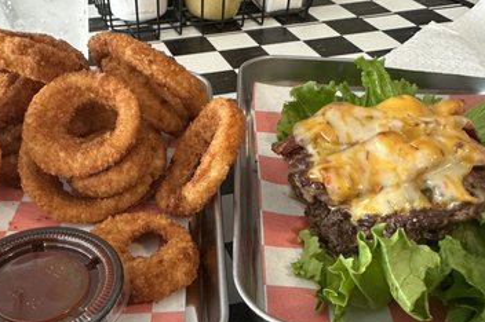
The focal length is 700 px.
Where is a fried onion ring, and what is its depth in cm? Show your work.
Position in the image: (72, 202)
Edge pixels: (22, 186), (139, 201)
Span in pixels = √((139 - 22)² + (201 - 186)²) = 118 px
Real span ≈ 6.2 cm
Depth = focal length × real span / span in pixels = 700 × 6.2 / 118 = 36.8 cm
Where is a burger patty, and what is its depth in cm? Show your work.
Position in the image: (343, 224)
Edge pixels: (296, 194), (478, 213)
Span in pixels = √((478 - 296)² + (213 - 194)²) = 183 px
Real span ≈ 9.0 cm
Depth = focal length × real span / span in pixels = 700 × 9.0 / 183 = 34.4 cm
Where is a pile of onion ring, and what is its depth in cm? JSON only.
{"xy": [61, 142], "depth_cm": 37.1}
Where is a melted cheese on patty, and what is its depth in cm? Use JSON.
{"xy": [391, 154], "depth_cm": 33.3}
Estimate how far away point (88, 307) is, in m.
0.283
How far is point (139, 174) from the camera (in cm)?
36.9
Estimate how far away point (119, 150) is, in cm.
35.8
